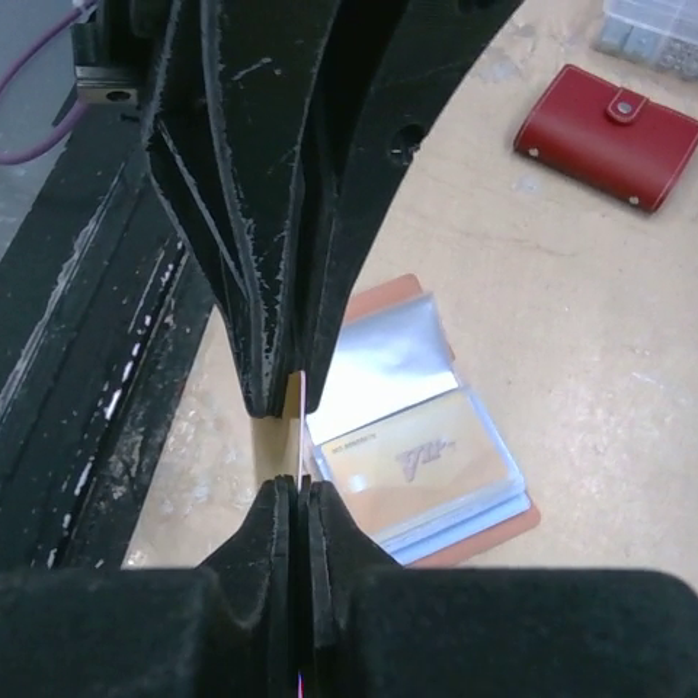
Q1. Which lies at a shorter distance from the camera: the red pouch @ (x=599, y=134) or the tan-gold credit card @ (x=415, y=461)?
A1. The tan-gold credit card

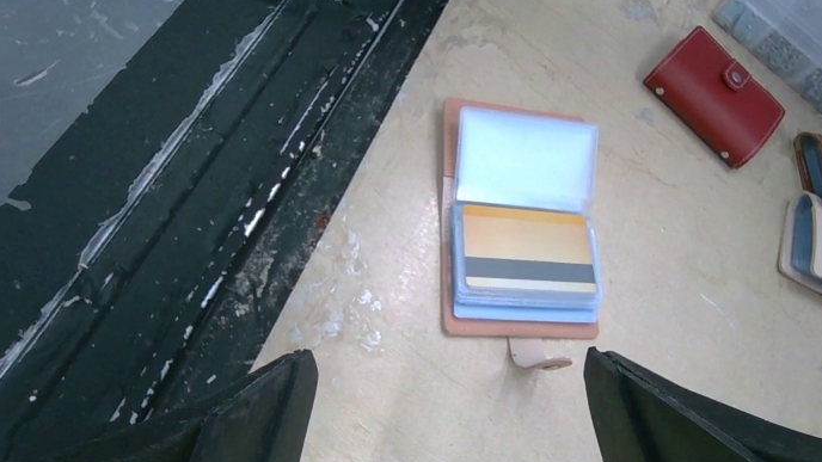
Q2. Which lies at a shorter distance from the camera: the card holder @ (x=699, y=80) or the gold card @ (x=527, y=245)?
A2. The gold card

